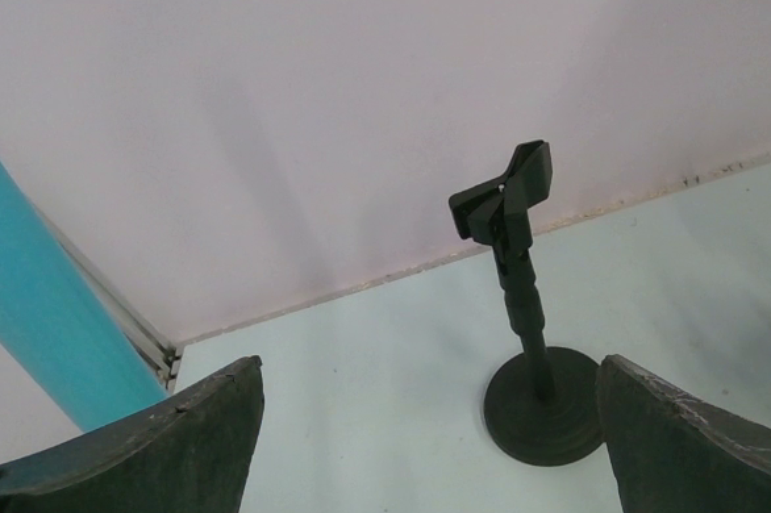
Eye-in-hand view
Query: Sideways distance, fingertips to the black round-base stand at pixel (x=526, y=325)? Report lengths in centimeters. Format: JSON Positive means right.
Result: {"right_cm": 6.6}
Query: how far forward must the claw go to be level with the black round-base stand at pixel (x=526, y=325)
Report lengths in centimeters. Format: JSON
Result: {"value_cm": 15.9}
